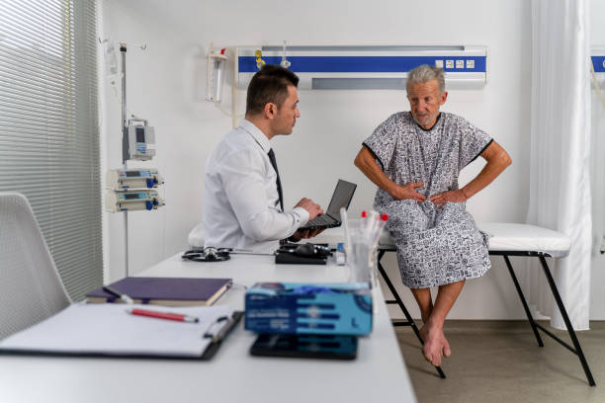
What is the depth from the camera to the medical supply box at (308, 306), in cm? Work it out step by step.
Edge pixels: (244, 308), (373, 310)
Actual span across the line of sight ≈ 19.6 cm
Span in the image = √((373 − 244)² + (310 − 308)²) = 129 px
Focal length ≈ 490 px
Depth = focal length × actual span ÷ span in the image = 490 × 19.6 ÷ 129 = 74.4 cm
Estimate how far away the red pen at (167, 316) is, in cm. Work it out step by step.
Edge pixels: (128, 310), (199, 320)
Actual span across the line of sight ≈ 12.1 cm
Span in the image = √((199 − 128)² + (320 − 310)²) = 72 px
Depth = focal length × actual span ÷ span in the image = 490 × 12.1 ÷ 72 = 82.3 cm
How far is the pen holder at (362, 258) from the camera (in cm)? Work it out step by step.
Edge pixels: (357, 223), (356, 282)
Actual span across the line of sight ≈ 11.2 cm
Span in the image = √((357 − 356)² + (282 − 223)²) = 59 px
Depth = focal length × actual span ÷ span in the image = 490 × 11.2 ÷ 59 = 93.0 cm
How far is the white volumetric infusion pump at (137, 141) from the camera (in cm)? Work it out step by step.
Edge pixels: (139, 118), (139, 160)
Actual span across the line of sight ≈ 23.0 cm
Span in the image = 160 − 118 = 42 px
Depth = focal length × actual span ÷ span in the image = 490 × 23.0 ÷ 42 = 268.3 cm
